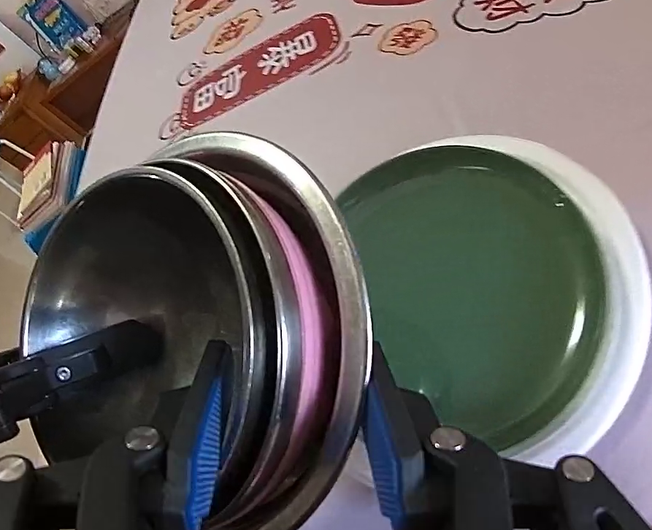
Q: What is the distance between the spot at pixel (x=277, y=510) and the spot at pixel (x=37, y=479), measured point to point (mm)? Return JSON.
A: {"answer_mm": 69}
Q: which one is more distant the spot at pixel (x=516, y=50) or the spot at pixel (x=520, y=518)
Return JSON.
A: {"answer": "spot at pixel (x=516, y=50)"}
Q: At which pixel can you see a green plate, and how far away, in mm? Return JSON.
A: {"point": [481, 304], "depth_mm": 229}
